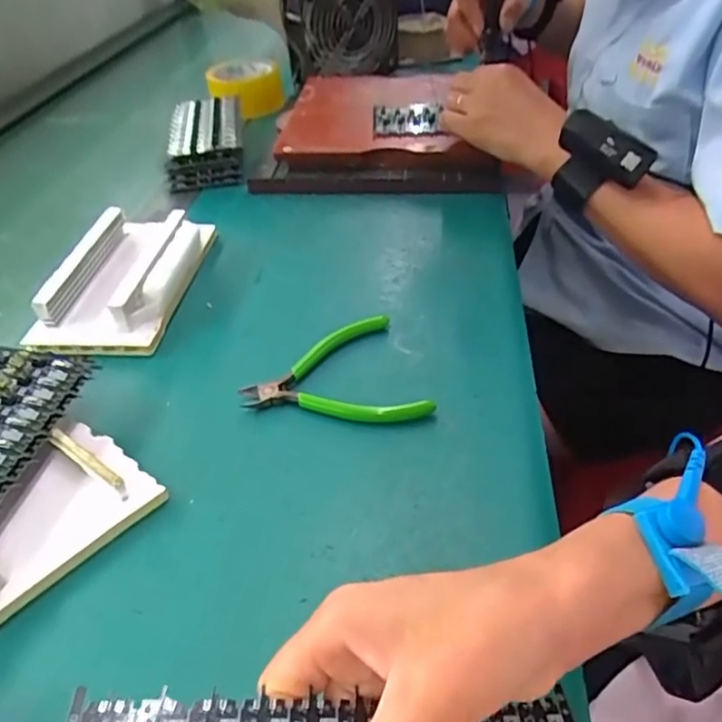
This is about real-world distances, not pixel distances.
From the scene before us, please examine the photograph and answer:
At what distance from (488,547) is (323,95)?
0.61m

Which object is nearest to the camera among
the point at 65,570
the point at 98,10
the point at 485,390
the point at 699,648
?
the point at 699,648

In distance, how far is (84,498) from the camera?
0.33 metres

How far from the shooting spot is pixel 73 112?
969 millimetres

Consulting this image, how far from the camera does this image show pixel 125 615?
28.8cm

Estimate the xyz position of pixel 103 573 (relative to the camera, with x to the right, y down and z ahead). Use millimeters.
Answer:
(-128, 106, 301)

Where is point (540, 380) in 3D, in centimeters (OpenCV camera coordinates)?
(19.2, 2.1, 64.5)

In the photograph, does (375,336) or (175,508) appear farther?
(375,336)

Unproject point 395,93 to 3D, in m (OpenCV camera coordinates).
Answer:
(0.042, -0.323, 0.731)

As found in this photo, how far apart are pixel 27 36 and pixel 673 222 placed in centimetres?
131.0

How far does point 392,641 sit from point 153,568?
0.530 feet

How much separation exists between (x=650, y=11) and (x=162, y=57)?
3.866ft

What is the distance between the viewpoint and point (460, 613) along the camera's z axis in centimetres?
18.6

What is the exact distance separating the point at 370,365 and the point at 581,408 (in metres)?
0.37

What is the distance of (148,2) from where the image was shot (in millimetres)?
1477

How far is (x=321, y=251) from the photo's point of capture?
20.90 inches

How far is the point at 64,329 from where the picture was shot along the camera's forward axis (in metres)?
0.44

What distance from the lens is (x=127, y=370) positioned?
0.41 metres

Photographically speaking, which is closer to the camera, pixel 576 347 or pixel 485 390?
pixel 485 390

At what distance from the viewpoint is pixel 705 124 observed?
18.84 inches

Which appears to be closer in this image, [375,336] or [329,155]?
[375,336]

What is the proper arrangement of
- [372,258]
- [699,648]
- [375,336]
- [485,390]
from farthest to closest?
[372,258] > [375,336] > [485,390] > [699,648]

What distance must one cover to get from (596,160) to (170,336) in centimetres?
35.8
